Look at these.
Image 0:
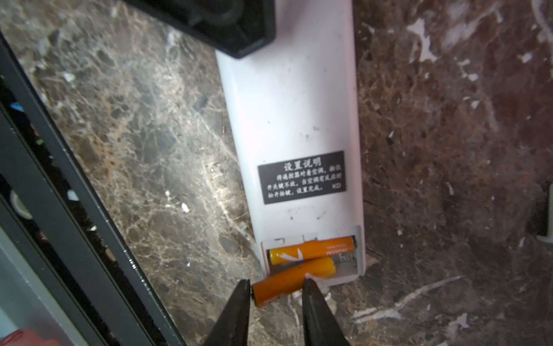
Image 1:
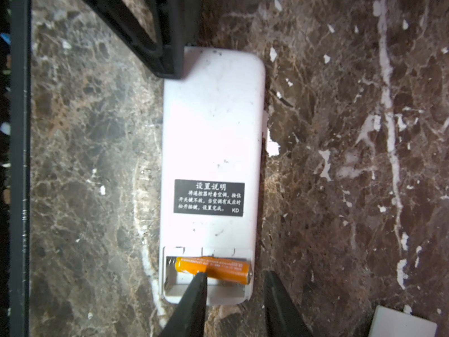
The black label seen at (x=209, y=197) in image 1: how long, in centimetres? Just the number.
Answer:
3.7
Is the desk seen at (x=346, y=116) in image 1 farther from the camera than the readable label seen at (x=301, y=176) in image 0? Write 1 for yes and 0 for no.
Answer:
1
